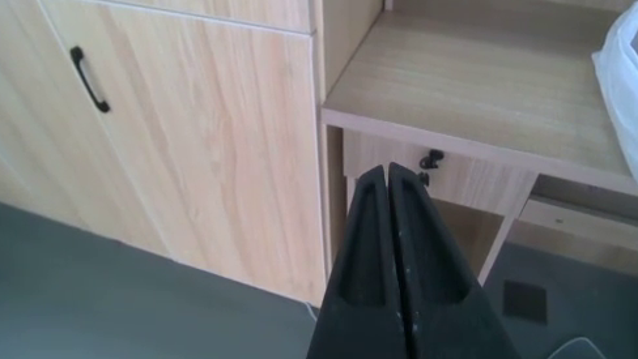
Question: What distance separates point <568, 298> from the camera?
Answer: Around 98.8 cm

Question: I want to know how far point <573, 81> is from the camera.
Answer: Around 59.5 cm

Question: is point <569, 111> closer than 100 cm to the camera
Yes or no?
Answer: Yes

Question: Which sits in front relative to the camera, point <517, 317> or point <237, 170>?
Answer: Point <237, 170>

